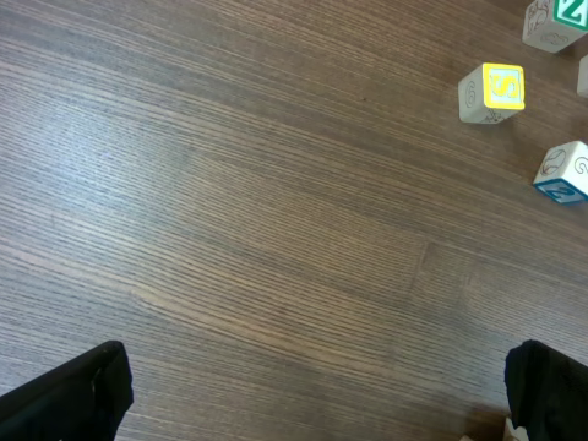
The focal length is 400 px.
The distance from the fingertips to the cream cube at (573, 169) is 24.2 cm.
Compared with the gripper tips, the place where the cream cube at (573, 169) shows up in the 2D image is higher.
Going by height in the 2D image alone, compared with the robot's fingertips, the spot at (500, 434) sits lower.
